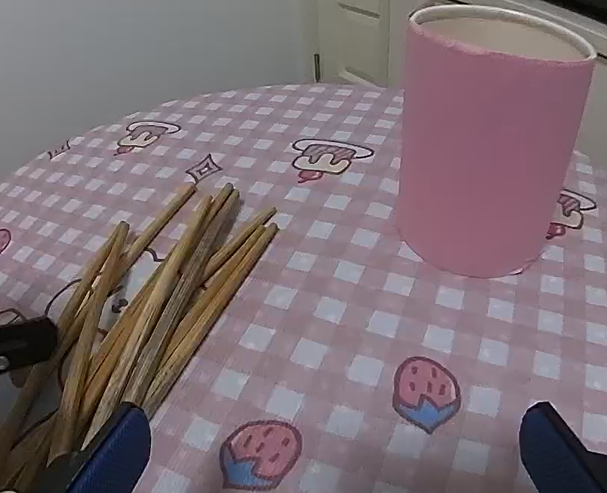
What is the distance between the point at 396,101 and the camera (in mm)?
353

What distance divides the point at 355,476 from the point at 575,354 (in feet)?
0.35

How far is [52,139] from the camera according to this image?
140.0 centimetres

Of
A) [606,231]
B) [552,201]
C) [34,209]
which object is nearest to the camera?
[552,201]

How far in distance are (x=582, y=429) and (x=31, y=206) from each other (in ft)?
1.15

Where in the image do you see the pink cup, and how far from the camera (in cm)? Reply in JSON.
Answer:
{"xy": [492, 158], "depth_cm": 16.6}

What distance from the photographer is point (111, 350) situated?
0.18 m

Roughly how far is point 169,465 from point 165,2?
5.064ft

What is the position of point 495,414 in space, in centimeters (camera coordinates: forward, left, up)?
(15.6, -7.2, -6.3)

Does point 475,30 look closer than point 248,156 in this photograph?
Yes

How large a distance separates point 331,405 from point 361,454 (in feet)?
0.08

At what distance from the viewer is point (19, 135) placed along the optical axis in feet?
4.34

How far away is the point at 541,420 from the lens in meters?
0.10

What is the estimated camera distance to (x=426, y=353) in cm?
18.1

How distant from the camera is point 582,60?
138 mm

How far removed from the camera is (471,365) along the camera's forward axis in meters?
0.17

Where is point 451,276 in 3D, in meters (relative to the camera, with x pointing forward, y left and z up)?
(0.210, -0.070, -0.014)

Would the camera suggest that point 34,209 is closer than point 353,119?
Yes
